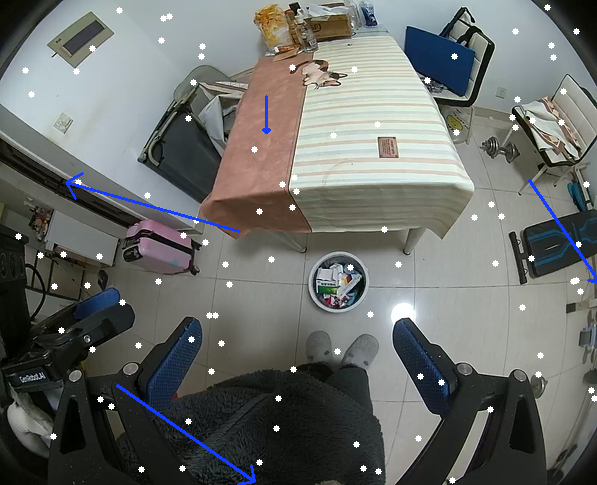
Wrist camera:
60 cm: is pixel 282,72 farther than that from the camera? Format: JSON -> {"estimate": true}
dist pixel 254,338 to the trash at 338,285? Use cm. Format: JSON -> {"estimate_cm": 59.8}
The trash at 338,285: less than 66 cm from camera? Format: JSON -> {"estimate": false}
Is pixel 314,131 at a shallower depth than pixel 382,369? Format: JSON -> {"estimate": true}
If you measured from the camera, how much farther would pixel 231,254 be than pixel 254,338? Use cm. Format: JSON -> {"estimate_cm": 21.1}
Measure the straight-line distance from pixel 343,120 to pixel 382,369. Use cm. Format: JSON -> {"estimate_cm": 107.2}
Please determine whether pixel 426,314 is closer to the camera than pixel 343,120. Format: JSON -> {"estimate": false}
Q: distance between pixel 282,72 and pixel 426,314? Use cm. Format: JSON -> {"estimate_cm": 131.2}
